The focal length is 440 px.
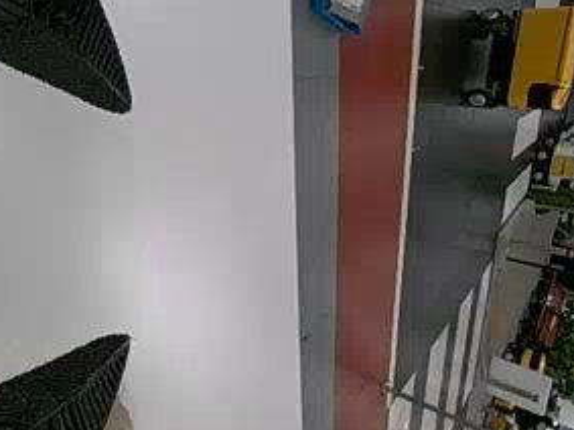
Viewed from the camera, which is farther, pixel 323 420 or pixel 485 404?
pixel 485 404

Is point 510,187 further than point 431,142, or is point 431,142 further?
point 510,187

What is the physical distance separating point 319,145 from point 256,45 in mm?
1686

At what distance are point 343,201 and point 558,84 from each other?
2.11m

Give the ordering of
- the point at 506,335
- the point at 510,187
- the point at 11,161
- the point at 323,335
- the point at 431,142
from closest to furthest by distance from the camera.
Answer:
the point at 11,161
the point at 323,335
the point at 431,142
the point at 510,187
the point at 506,335

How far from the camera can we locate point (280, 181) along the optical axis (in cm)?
46.9

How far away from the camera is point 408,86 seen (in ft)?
9.11

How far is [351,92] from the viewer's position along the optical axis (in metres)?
2.23

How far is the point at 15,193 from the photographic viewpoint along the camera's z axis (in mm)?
270

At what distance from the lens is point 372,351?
10.084 ft

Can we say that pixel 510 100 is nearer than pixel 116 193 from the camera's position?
No

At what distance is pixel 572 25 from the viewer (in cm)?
310.2

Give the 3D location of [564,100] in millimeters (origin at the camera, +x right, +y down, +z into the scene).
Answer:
(2151, -888, 3304)

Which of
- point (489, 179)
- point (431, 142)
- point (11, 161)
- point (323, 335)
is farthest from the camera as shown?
point (489, 179)

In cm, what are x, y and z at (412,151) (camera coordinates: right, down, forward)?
(88.1, -44.6, 304.3)

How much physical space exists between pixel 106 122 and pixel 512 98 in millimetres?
3731

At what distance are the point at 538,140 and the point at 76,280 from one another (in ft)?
29.15

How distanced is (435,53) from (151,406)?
10.389ft

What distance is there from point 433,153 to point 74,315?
3372mm

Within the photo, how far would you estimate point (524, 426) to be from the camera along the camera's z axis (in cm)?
782.2

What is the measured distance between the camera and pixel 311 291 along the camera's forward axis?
2249 millimetres

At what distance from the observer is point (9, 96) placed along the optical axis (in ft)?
0.85

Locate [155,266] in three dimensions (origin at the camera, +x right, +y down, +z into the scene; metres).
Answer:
(-0.107, 0.042, 0.362)
